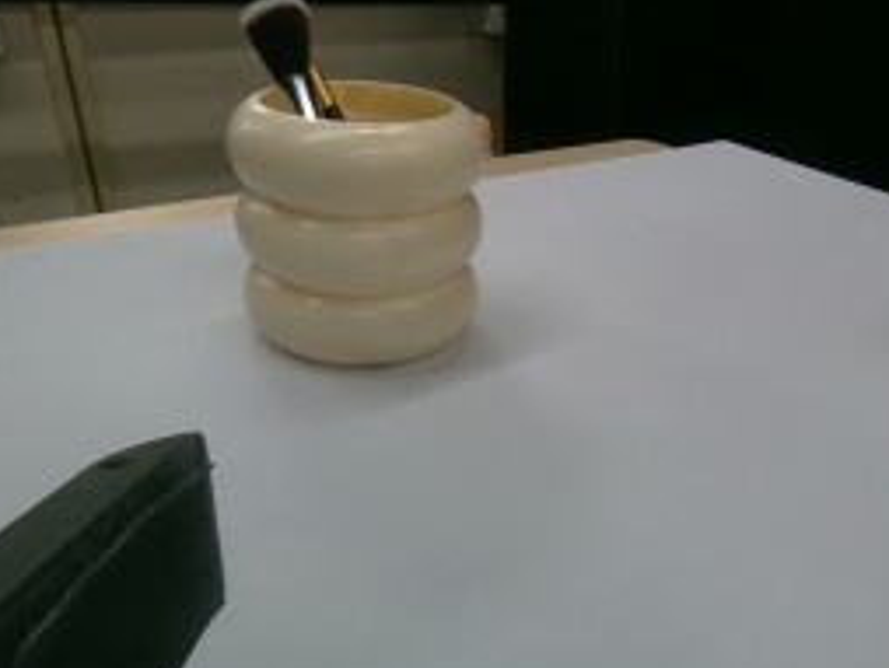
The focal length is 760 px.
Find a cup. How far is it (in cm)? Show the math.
Location: (358, 208)
Endpoints: (236, 223), (481, 223)
Apparent span = 481 - 236 = 245 px
True span ≈ 9.7 cm
Distance = focal length * true span / apparent span = 760 * 9.7 / 245 = 30.1 cm
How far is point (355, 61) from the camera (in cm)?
160.4
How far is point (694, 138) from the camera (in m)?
1.347
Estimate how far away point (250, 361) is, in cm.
31.8
